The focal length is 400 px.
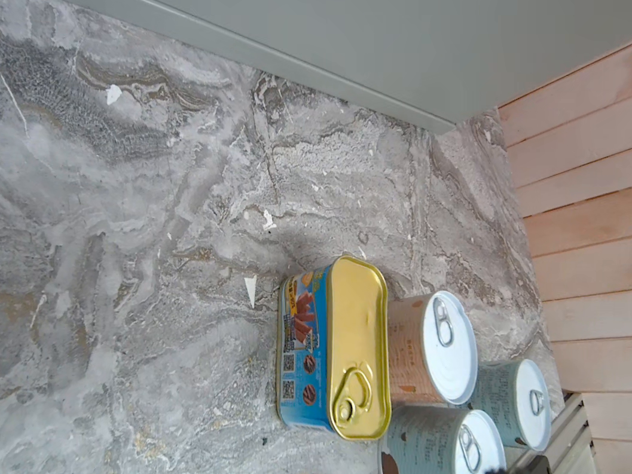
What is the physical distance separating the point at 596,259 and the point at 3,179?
759 millimetres

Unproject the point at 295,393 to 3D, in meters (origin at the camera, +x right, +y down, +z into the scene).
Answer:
(-0.014, 0.089, 0.237)

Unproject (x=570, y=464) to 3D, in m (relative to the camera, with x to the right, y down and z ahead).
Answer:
(0.345, 0.294, 0.568)

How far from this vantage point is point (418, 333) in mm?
275

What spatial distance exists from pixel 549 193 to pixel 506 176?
0.115 meters

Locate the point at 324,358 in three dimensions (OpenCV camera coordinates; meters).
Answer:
(0.004, 0.065, 0.226)

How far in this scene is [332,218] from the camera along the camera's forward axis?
330 millimetres

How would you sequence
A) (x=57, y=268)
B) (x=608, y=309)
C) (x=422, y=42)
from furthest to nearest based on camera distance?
(x=608, y=309) > (x=422, y=42) > (x=57, y=268)

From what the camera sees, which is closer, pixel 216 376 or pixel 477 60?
pixel 216 376

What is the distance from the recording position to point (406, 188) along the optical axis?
425 millimetres

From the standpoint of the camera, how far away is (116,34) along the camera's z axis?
0.752 feet

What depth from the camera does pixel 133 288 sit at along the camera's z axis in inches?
7.88

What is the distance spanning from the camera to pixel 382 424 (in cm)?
24.3

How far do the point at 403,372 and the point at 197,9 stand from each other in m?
0.251

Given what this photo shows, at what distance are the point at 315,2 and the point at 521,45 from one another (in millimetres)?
194

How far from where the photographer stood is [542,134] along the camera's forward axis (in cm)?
71.9

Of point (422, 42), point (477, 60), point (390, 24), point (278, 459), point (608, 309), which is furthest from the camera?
point (608, 309)

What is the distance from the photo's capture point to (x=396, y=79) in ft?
1.199

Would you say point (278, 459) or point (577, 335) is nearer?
point (278, 459)

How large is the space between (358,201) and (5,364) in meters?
0.276

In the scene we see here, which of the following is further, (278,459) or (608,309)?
(608,309)

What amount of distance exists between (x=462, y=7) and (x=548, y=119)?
0.504m

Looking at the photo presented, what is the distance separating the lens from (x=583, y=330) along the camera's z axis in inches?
26.60
